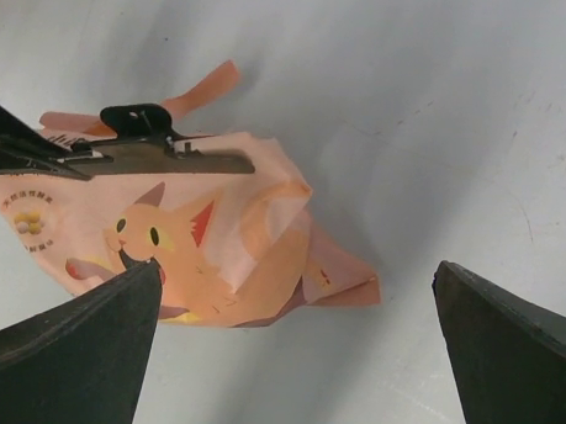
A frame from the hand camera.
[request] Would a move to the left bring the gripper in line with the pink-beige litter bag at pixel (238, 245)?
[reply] Yep
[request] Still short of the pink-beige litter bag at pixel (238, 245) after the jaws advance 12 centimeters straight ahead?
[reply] Nope
